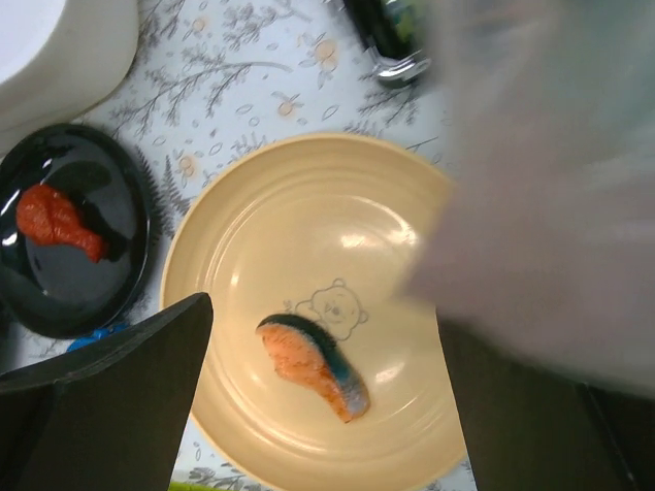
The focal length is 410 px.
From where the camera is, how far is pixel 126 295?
26.4 cm

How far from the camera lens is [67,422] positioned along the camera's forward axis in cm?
6.8

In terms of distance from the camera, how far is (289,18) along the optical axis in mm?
255

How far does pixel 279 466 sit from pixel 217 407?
0.164 feet

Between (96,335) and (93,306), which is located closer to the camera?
(96,335)

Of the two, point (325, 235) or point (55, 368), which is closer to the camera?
point (55, 368)

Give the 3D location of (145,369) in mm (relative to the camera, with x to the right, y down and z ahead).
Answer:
(-43, 30, 96)

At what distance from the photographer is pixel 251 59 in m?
0.261

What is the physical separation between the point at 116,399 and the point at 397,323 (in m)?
0.168

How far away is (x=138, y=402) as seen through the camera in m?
0.092

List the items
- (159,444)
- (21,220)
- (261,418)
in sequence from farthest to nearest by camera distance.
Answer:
(21,220)
(261,418)
(159,444)

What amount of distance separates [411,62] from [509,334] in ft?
0.487

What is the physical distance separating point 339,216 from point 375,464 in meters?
0.140

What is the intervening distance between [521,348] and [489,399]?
0.062ft

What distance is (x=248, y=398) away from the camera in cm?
24.7

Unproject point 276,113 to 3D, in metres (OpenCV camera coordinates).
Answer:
(-0.032, -0.083, 0.256)

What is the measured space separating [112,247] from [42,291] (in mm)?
69

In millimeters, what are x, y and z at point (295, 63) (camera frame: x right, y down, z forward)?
(-20, -113, 253)

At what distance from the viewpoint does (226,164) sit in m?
0.265

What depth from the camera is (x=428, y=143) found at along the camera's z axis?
0.752ft

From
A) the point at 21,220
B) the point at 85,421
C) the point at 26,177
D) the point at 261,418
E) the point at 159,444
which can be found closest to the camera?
the point at 85,421

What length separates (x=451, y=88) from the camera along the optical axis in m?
0.226

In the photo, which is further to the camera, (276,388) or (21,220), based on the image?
(21,220)
